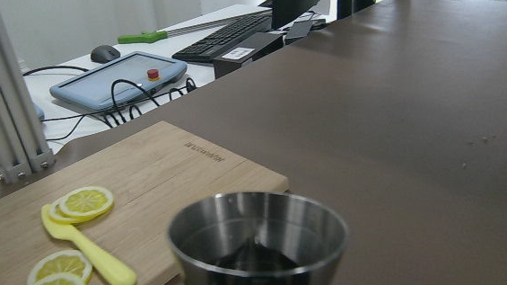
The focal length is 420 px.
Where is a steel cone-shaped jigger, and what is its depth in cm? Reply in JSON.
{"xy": [258, 254], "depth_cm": 14.0}
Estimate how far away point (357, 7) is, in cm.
125.0
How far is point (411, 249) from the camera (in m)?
0.394
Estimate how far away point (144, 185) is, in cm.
48.8
